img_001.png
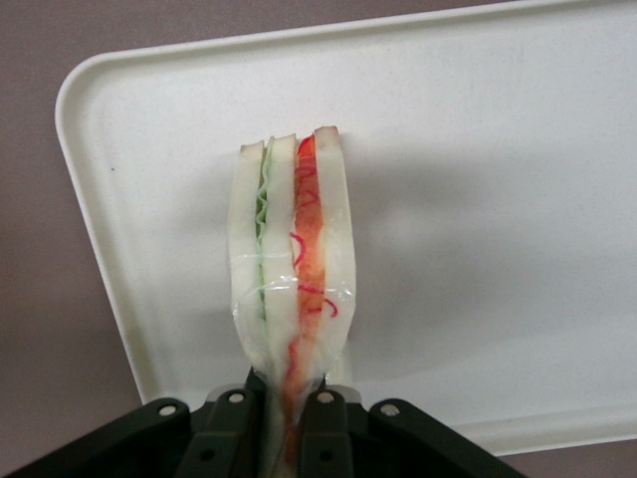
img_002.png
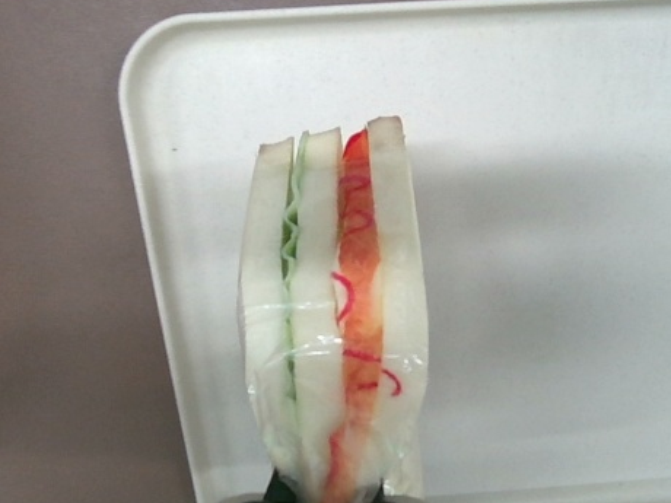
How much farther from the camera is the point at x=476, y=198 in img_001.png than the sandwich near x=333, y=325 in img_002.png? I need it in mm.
75 mm.
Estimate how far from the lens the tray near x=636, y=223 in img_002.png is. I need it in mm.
About 261 mm.
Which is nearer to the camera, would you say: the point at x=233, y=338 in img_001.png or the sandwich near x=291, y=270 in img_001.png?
The sandwich near x=291, y=270 in img_001.png.
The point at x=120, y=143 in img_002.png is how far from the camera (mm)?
About 260 mm.
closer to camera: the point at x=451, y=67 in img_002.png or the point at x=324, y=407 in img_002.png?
The point at x=324, y=407 in img_002.png.
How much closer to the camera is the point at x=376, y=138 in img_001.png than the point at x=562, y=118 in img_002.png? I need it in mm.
46 mm.
